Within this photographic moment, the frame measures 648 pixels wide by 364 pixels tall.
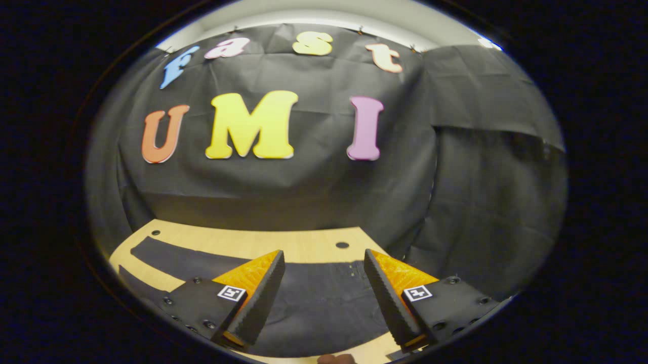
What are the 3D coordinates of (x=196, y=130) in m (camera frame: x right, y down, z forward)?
(-0.506, -0.251, 0.451)

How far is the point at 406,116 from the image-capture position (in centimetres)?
69.7

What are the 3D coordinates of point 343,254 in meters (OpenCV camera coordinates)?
(0.070, 0.292, 0.557)

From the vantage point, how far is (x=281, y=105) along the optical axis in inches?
21.34

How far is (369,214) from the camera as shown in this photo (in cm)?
80.5

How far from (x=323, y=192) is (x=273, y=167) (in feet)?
0.781

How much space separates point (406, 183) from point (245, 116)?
832mm

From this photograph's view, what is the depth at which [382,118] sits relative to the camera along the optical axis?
65.8 centimetres

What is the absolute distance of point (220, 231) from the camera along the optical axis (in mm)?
631

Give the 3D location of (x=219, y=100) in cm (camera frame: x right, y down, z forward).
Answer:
(-42.8, -39.5, 46.3)

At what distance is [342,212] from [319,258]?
29.7 centimetres

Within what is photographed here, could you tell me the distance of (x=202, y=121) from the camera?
45.4 centimetres

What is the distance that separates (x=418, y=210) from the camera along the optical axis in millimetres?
806

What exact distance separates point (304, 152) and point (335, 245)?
17.36 inches

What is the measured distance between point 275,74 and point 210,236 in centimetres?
86.6

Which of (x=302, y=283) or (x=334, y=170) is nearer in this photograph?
(x=302, y=283)

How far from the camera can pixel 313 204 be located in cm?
69.8

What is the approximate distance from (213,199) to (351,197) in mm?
608

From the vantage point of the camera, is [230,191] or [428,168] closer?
[230,191]

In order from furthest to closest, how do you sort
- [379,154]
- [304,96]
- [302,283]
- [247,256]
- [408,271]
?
[379,154]
[304,96]
[247,256]
[302,283]
[408,271]

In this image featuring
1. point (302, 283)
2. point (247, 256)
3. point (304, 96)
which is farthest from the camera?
point (304, 96)

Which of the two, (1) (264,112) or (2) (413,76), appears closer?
(1) (264,112)

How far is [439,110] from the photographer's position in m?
0.652
